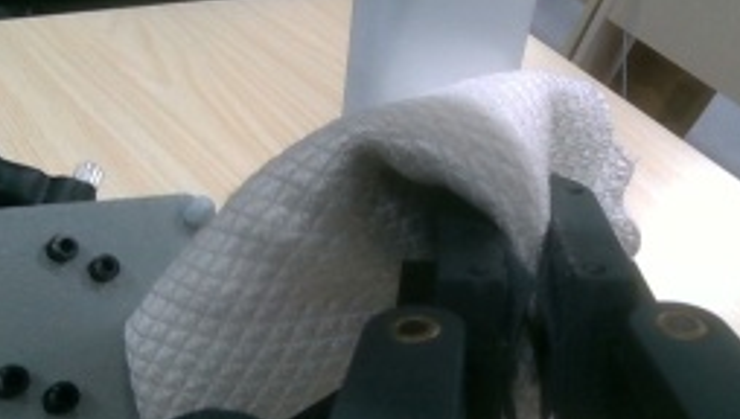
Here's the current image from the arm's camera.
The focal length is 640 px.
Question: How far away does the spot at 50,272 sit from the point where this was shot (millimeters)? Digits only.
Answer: 104

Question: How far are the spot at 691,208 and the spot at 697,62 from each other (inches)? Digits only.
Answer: 52.2

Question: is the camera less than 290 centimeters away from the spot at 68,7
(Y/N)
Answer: Y

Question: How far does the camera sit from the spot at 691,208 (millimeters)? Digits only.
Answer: 444

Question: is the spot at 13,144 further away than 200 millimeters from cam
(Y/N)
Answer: Y

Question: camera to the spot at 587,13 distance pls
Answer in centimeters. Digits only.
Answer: 168.0

